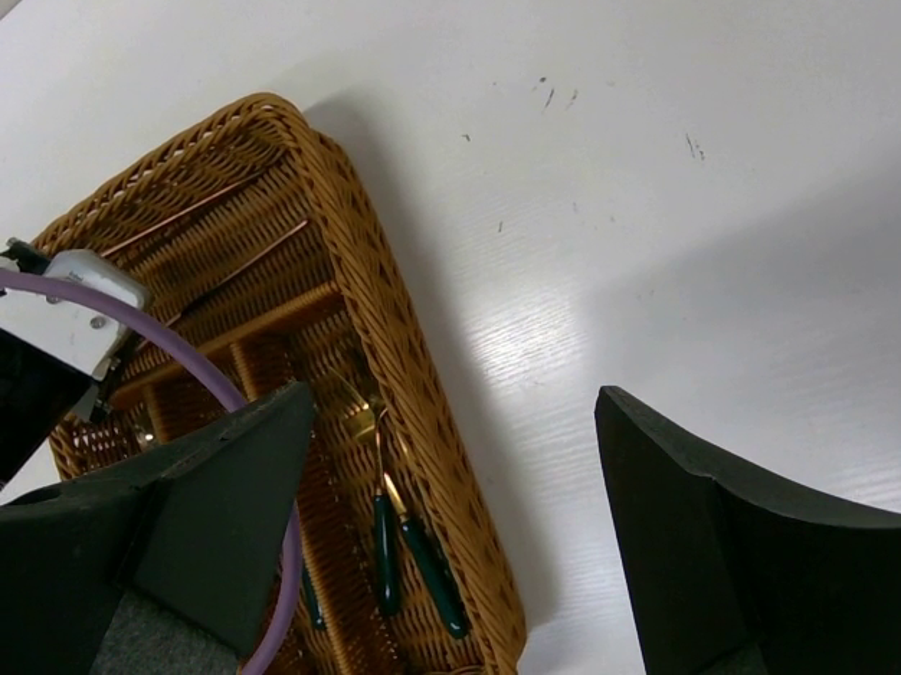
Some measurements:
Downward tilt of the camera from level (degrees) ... 68°
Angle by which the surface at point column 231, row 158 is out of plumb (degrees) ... 12°
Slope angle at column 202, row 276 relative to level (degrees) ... 1°
